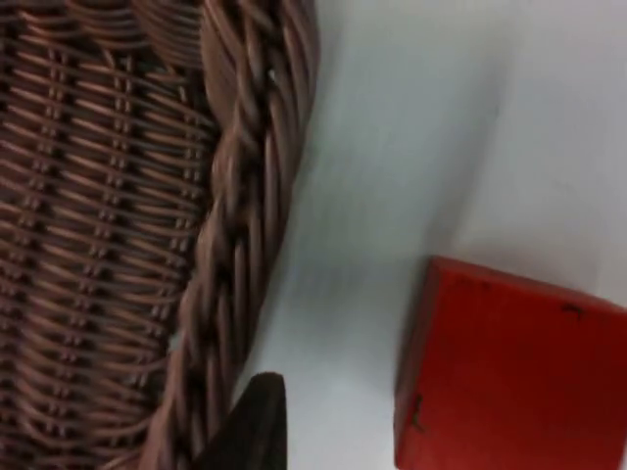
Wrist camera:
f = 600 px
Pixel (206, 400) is 6.1 cm above the table.
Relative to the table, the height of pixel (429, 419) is 4.8 cm.
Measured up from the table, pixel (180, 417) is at 6.3 cm.
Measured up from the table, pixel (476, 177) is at 0.0 cm.
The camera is 18.8 cm above the table.
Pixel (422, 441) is 4.8 cm above the table.
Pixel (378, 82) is 0.0 cm above the table.
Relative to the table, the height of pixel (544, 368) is 4.8 cm.
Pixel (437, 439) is 4.8 cm above the table.
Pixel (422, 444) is 4.8 cm above the table.
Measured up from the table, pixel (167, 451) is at 6.3 cm.
